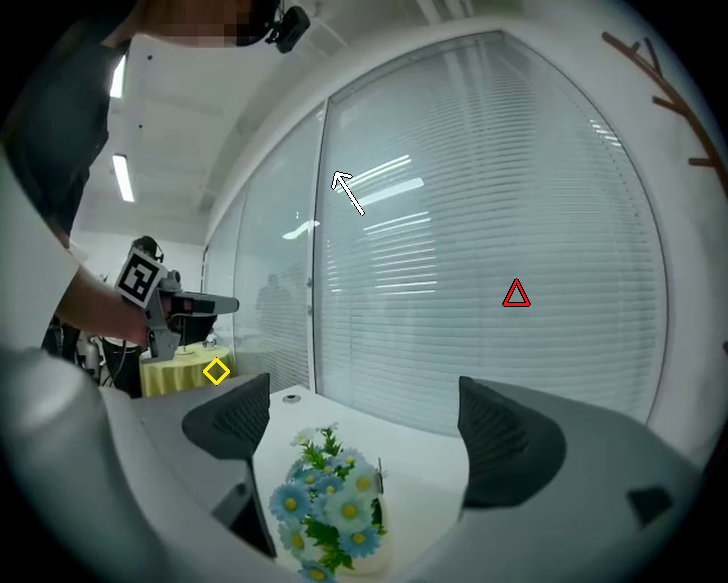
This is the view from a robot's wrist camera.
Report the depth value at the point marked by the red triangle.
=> 28.5 cm
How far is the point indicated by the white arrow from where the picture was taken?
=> 60.2 cm
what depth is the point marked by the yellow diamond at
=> 102.7 cm
